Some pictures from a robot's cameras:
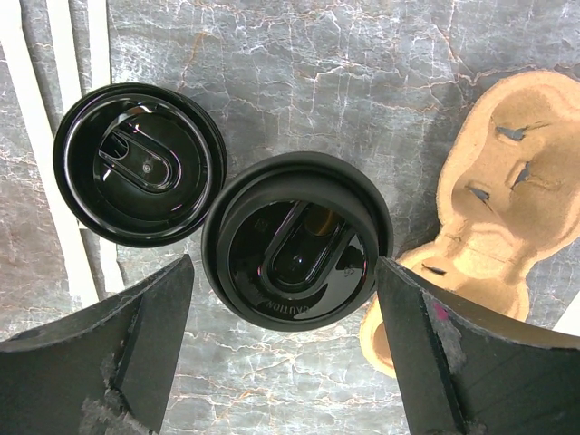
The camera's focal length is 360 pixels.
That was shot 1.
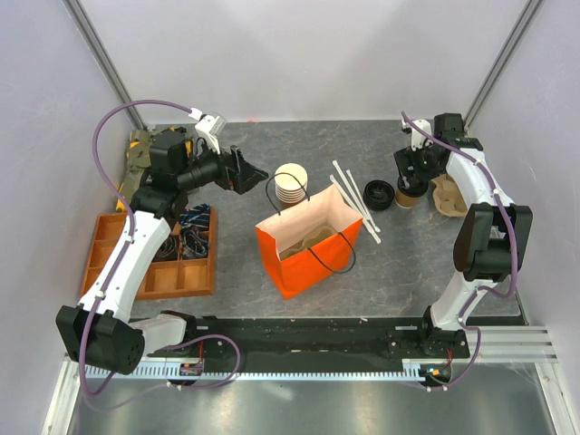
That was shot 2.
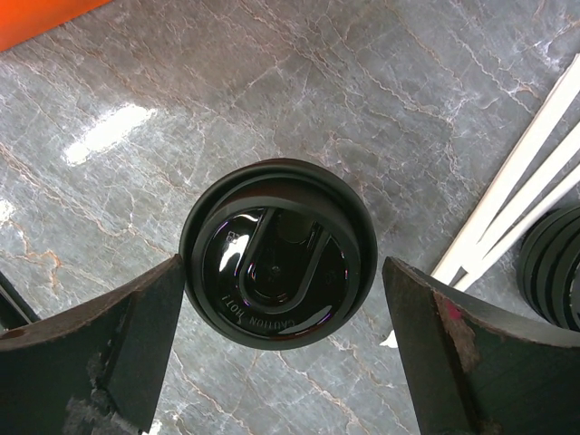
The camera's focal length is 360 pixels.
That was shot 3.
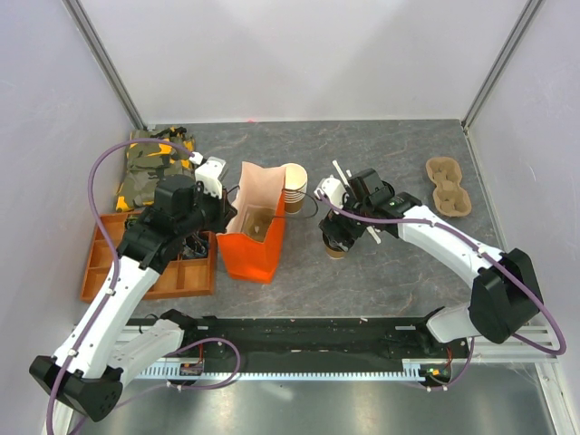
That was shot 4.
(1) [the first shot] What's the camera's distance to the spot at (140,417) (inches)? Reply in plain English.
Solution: In camera coordinates, the spot at (140,417) has a depth of 4 inches.
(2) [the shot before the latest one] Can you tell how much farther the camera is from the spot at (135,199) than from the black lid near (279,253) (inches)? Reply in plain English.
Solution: The depth offset of the spot at (135,199) relative to the black lid near (279,253) is 4 inches.
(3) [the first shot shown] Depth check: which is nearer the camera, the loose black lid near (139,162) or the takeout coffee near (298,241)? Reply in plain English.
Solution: Of the takeout coffee near (298,241) and the loose black lid near (139,162), the one nearer the lens is the takeout coffee.
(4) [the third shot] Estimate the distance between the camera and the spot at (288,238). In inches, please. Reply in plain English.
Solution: The spot at (288,238) appears at a camera distance of 6 inches.
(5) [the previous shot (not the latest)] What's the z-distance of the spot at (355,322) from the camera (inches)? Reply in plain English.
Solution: Relative to the camera, the spot at (355,322) sits at a depth of 11 inches.
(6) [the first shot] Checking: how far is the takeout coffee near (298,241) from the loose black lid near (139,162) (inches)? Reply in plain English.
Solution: The actual distance between the takeout coffee near (298,241) and the loose black lid near (139,162) is close to 4 inches.
